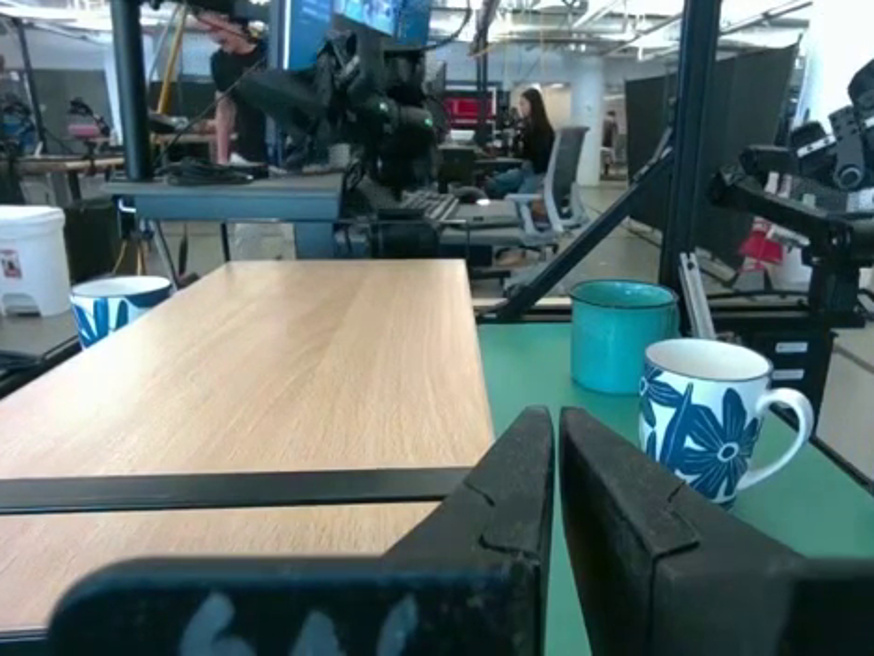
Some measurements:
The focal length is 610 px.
Q: Estimate the straight-line distance from the gripper tips to the flowered mug located at (710, 418). Tell me briefly.
A: 0.297 m away.
